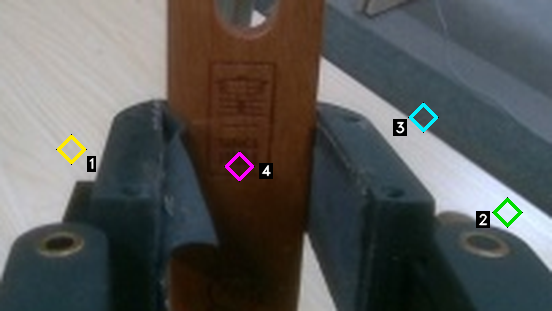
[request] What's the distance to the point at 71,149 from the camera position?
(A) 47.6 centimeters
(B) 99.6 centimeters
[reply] (A)
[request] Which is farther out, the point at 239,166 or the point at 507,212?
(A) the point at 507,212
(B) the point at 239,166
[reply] (A)
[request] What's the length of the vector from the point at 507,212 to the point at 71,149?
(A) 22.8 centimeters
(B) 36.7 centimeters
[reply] (B)
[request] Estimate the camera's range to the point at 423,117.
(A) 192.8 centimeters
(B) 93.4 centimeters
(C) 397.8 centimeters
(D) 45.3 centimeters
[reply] (A)
